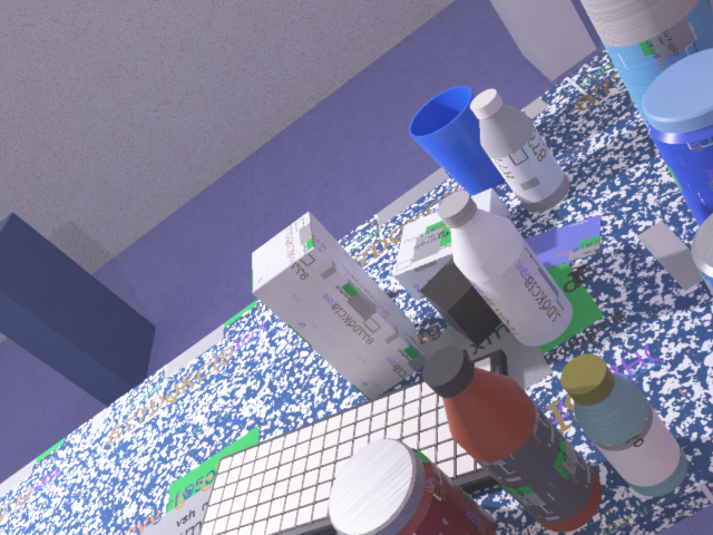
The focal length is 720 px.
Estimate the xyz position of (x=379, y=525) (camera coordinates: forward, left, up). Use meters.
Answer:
(0.472, -0.015, -0.169)

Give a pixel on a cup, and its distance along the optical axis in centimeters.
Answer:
[456, 139], 80.8 centimeters

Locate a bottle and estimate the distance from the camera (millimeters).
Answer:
[519, 153], 726 millimeters

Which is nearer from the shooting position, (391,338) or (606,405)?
(606,405)

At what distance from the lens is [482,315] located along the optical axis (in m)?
0.685

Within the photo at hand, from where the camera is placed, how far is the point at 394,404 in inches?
27.11

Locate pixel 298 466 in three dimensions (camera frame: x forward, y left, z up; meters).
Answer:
(0.717, 0.058, -0.197)

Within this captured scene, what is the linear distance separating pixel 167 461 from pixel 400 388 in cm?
36.7

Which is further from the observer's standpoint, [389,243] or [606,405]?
[389,243]

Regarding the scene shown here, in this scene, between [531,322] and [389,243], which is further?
[389,243]

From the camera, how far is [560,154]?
0.820 metres

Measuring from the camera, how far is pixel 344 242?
1.002m

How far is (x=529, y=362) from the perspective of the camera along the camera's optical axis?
2.095ft

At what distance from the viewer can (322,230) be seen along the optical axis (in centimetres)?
69.3

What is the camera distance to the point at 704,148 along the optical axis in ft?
1.663

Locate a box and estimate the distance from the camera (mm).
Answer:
[335, 307], 672 mm

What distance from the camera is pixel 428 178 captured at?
975mm

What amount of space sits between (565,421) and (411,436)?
0.465ft

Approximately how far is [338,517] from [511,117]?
42.4 centimetres

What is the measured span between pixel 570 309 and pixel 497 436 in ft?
0.771
